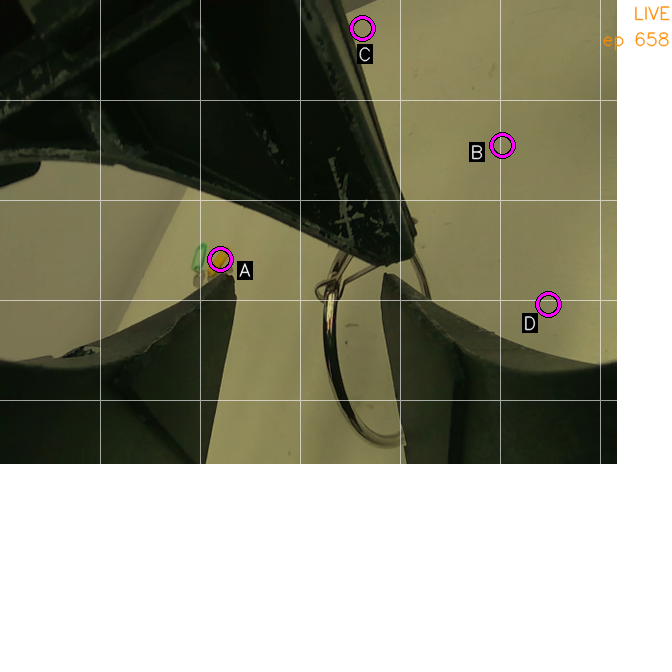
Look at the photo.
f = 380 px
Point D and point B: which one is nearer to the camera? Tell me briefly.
Looks like point D.
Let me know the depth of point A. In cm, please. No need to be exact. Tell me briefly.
Somewhere near 54 cm.
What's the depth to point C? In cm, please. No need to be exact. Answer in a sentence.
That's 57 cm.
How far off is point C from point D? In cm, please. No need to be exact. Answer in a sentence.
They're about 49 cm apart.
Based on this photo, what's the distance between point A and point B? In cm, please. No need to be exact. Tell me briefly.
About 38 cm, straight-line.
